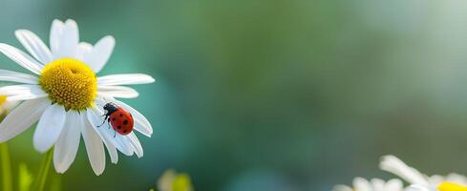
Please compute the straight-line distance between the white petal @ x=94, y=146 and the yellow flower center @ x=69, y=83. 0.9 in
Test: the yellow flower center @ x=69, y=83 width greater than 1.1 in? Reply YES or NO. NO
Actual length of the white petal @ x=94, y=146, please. 0.5 in
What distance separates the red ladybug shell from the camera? 8.8 in
